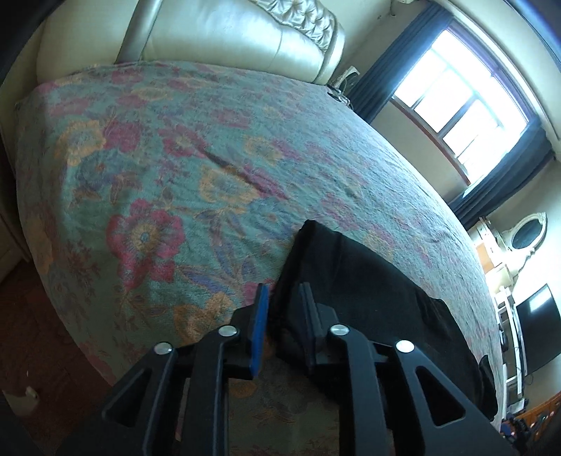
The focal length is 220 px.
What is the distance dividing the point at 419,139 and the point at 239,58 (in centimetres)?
288.4

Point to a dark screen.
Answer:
(536, 326)

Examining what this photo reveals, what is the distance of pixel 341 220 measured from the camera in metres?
0.324

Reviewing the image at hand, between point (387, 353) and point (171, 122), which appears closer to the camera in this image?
point (387, 353)

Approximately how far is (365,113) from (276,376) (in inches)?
120.68

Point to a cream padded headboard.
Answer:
[228,31]

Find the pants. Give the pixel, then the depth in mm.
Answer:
[368, 280], 223 mm

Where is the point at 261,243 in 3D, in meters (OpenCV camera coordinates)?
(-0.020, 0.008, 0.209)

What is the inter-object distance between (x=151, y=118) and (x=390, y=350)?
1.133 ft

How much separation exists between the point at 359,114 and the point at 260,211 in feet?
9.623

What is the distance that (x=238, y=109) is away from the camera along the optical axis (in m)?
0.373

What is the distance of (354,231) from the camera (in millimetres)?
326

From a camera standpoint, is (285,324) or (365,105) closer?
(285,324)

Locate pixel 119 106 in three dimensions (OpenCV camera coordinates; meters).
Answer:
(-0.235, -0.185, 0.200)

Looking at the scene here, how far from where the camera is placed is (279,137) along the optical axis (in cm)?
38.8

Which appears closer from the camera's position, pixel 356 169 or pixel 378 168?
pixel 356 169

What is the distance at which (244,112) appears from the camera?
0.379m

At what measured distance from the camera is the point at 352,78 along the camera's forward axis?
1.909 meters

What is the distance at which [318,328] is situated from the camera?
8.0 cm

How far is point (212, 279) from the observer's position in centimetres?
16.0

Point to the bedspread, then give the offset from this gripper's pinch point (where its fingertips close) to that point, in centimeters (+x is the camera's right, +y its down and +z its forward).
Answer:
(175, 158), offset (-12.3, -12.4, 8.3)
